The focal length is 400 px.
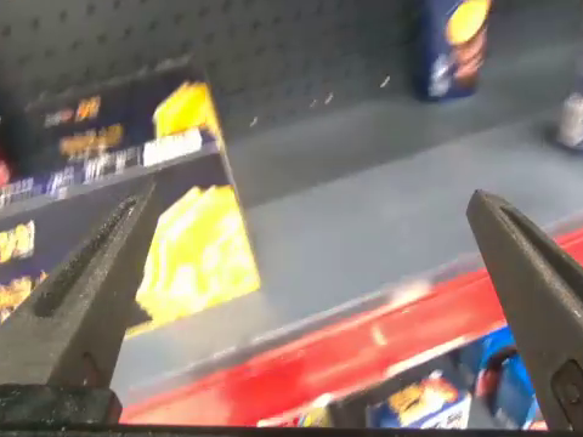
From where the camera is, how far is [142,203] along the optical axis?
11.2 centimetres

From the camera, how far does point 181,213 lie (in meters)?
0.213

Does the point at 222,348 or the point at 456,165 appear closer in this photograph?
the point at 222,348

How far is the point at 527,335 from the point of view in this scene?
0.313 feet

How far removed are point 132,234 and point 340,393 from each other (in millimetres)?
176

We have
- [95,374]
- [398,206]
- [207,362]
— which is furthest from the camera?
[398,206]

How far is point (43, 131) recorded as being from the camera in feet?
1.075

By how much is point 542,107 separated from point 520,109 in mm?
22

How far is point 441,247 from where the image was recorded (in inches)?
10.58

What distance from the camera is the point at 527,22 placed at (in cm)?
51.8

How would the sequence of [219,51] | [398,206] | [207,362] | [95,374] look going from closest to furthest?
1. [95,374]
2. [207,362]
3. [398,206]
4. [219,51]

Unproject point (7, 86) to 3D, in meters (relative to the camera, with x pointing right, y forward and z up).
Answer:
(-0.254, 0.350, 0.118)

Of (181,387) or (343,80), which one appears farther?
(343,80)

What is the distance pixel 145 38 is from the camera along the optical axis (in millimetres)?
369

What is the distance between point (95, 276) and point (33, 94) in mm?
362

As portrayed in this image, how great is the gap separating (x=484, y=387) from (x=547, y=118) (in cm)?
37.5

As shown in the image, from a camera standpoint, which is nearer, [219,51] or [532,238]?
[532,238]

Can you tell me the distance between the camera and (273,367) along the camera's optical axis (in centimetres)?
23.7

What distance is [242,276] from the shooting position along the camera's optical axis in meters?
0.248

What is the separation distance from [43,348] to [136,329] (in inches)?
7.26

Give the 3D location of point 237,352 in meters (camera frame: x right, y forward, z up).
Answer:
(-0.031, 0.225, -0.076)

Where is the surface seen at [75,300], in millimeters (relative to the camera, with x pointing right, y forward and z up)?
(-45, 82, -17)

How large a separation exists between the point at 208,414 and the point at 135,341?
6.1 centimetres
